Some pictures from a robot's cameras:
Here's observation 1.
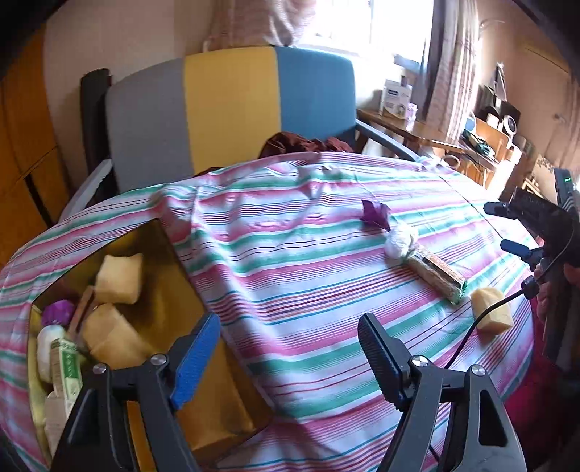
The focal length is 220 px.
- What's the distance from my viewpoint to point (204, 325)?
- 9.6 cm
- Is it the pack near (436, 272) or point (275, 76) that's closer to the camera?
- the pack near (436, 272)
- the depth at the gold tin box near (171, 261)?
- 28.0 cm
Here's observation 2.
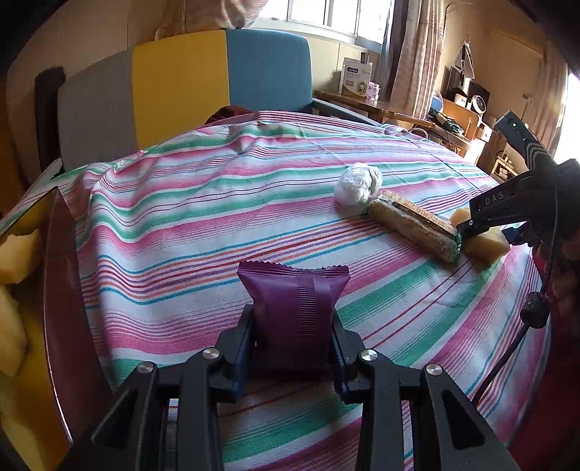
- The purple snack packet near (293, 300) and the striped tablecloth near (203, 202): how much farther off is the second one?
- 10.5 cm
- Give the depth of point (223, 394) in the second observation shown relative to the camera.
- 6.3 cm
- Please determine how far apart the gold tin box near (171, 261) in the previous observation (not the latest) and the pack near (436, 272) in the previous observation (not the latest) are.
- 37.2 cm
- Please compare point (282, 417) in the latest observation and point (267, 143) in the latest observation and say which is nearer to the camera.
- point (282, 417) in the latest observation
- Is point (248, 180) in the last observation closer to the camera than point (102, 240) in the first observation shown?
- yes
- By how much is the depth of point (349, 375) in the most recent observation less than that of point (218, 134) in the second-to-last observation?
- 70.7 cm
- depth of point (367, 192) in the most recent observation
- 20.5 cm
